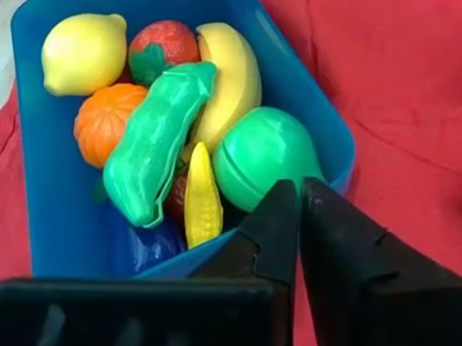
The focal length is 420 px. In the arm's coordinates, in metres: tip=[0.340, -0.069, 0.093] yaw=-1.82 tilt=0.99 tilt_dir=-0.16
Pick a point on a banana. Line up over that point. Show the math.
Banana: pixel (224, 46)
Going straight down, the gripper lands at: (302, 299)
Offset right in the image ≈ -0.033 m
Offset up in the image ≈ 0.129 m
Image right, in the arm's axes = (cos(yaw), sin(yaw)) = (cos(-1.82), sin(-1.82)) = (-0.247, -0.969)
Image up, in the arm's axes = (-sin(yaw), cos(yaw)) = (0.969, -0.247)
Move = offset right * image right + offset up * image up = -0.033 * (-0.247, -0.969) + 0.129 * (0.969, -0.247) = (0.133, 0.000) m
Goal = tip + move = (0.340, -0.069) + (0.133, 0.000) = (0.473, -0.069) m
Distance to move = sqrt(0.133^2 + 0.000^2) = 0.133 m
Already lined up (within 0.02 m)? 0.133 >= 0.02, so no
